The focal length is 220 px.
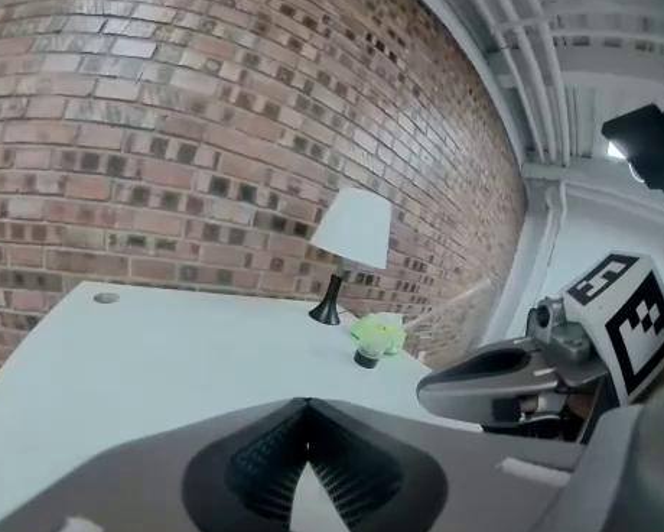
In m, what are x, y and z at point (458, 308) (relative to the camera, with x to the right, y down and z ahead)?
(1.029, 0.323, 1.644)

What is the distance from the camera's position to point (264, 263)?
0.63 metres

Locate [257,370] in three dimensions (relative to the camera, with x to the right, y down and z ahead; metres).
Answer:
(-0.117, 0.167, 0.309)

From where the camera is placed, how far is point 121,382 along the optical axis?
17.3cm

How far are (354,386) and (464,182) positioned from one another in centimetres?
135.4

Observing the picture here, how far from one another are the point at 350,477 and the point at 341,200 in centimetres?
53.8

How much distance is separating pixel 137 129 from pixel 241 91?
0.894 ft

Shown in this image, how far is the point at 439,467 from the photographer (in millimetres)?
41

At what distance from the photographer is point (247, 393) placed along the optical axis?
0.829ft

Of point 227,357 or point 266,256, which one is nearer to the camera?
point 227,357

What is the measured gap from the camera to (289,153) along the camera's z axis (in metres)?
0.58

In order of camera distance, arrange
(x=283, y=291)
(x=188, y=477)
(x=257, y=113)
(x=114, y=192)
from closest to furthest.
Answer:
(x=188, y=477) → (x=114, y=192) → (x=257, y=113) → (x=283, y=291)

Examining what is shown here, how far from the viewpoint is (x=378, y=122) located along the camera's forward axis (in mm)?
741

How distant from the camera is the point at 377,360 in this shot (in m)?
0.43

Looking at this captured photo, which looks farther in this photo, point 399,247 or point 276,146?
point 399,247

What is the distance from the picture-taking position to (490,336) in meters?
2.50

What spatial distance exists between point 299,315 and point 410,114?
0.92 meters
